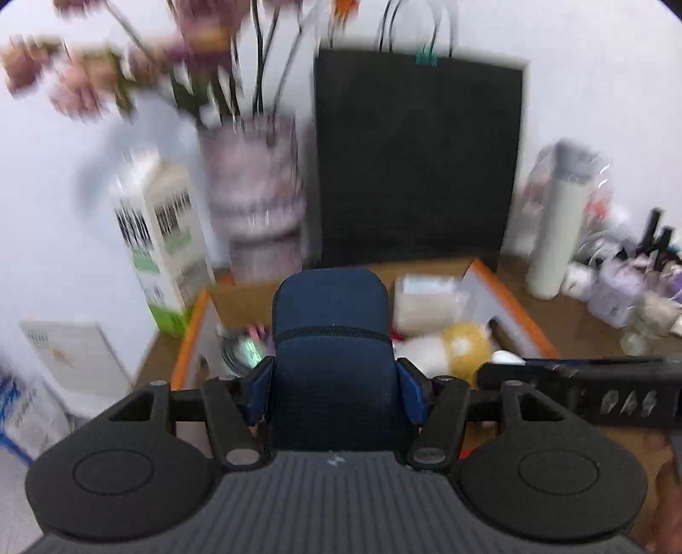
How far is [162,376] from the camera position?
1.050ft

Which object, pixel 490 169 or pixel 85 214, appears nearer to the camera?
pixel 490 169

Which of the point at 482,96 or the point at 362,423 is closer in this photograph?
the point at 362,423

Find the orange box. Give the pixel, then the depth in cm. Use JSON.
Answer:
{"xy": [524, 315], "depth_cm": 28.5}

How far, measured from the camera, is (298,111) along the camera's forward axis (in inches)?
15.46

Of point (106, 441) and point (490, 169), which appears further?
point (490, 169)

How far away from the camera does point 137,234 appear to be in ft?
0.94

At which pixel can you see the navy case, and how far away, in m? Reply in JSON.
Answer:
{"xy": [330, 341], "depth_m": 0.127}

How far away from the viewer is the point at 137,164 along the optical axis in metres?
0.26

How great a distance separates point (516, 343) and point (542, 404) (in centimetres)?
24.2

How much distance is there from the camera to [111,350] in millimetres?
675

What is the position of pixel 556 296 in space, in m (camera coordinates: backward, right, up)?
(-0.420, 0.345, -0.016)

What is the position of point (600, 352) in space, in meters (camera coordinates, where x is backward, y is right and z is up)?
(-0.317, 0.356, -0.089)

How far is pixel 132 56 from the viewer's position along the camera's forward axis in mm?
215

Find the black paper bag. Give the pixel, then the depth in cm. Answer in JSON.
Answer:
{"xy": [418, 162], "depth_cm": 34.5}

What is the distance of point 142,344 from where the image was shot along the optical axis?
662mm

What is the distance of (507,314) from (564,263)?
180mm

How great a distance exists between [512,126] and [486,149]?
0.05m

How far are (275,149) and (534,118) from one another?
41.3cm

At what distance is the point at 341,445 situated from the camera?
106 millimetres
